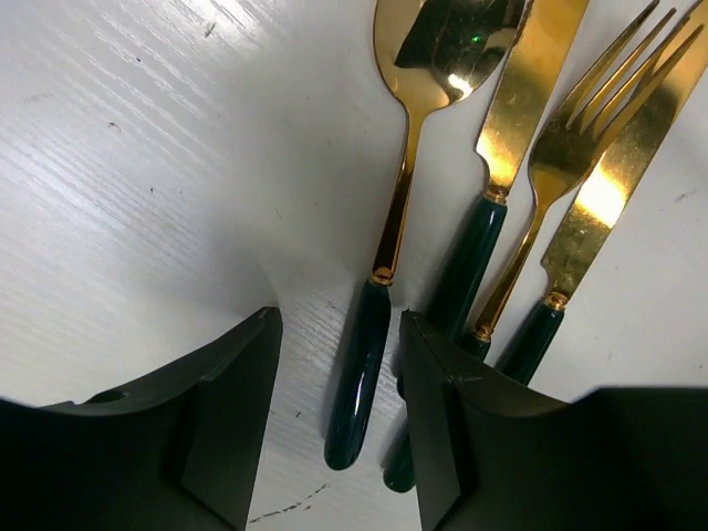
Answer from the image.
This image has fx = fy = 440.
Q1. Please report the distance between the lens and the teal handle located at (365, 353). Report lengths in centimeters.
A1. 15.3 cm

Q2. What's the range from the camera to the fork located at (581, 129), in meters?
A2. 0.137 m

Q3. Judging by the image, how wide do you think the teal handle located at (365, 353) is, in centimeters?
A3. 1.3 cm

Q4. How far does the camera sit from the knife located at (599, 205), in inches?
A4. 5.9 in

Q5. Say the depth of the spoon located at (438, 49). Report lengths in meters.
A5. 0.122 m

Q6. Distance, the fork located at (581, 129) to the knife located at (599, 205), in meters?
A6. 0.028 m

